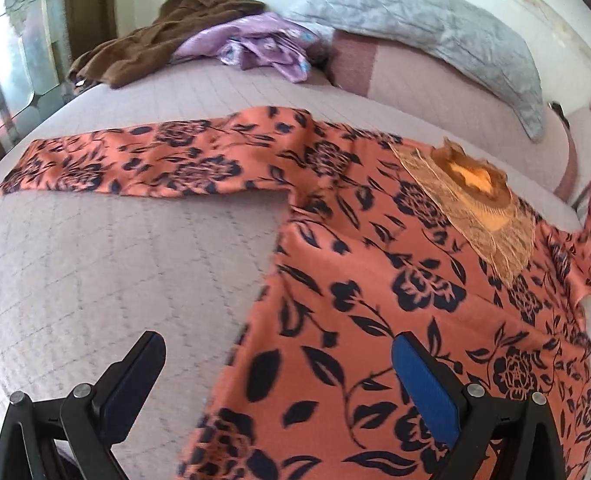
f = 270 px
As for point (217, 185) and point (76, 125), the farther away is point (76, 125).
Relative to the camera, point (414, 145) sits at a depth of 350 mm.
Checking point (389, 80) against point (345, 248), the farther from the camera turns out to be point (389, 80).
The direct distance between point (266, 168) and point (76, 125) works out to 363 mm.
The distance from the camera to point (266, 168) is 229 mm.
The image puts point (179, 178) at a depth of 234 mm.
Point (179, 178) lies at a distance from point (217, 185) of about 45 mm.
